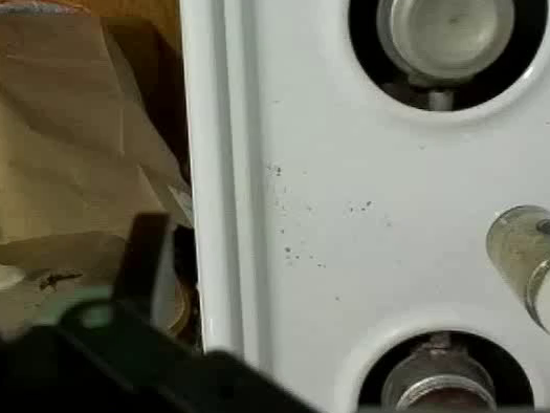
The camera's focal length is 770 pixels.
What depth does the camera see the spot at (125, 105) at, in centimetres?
Around 70.7 cm.
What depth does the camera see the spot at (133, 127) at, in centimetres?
Around 68.0 cm.
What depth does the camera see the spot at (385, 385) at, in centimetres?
Around 45.9 cm.
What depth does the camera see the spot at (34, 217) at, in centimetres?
Around 53.6 cm.
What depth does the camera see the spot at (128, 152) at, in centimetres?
Around 64.1 cm.
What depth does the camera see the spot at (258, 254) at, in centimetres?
Around 43.8 cm.
